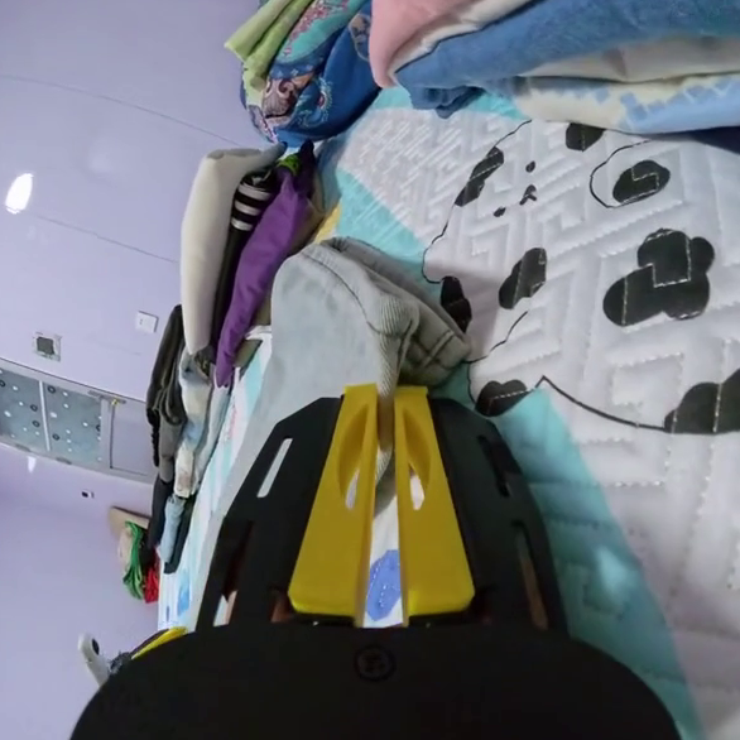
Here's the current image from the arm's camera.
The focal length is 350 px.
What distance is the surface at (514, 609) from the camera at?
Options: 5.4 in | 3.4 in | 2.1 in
2.1 in

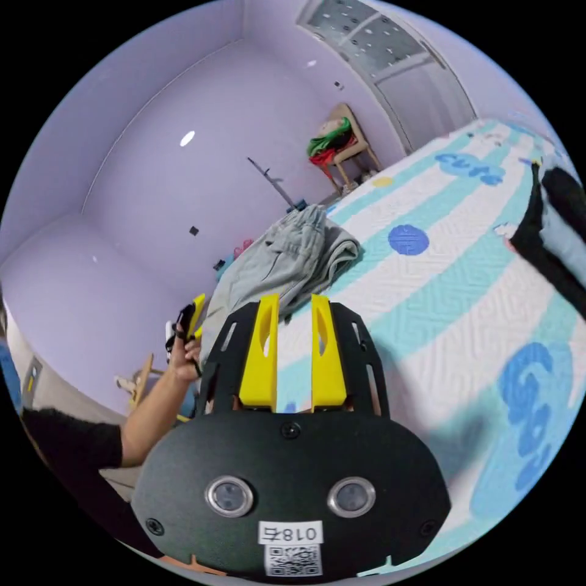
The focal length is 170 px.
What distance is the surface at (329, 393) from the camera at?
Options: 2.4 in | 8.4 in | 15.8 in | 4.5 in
2.4 in

